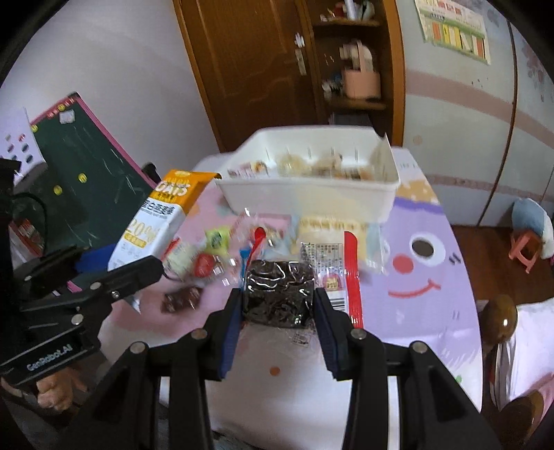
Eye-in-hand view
The white bin seen at (312,194): less than 64 cm from camera?
Answer:
yes
how far away is the dark brownie packet seen at (279,294) from the camera in this shot
Answer in a sentence.
Answer:
Measured from the camera, the dark brownie packet seen at (279,294) is 11.0 cm away.
Need depth of point (204,177) from the camera. Answer in a sentence.
Answer:
Point (204,177) lies at roughly 15.3 cm from the camera.
For my depth test, please say which of point (455,262) and point (166,91) is the farther object. Answer in a sentence.
Answer:
Comparing how far point (455,262) and point (166,91) are from the camera, the farther is point (166,91).
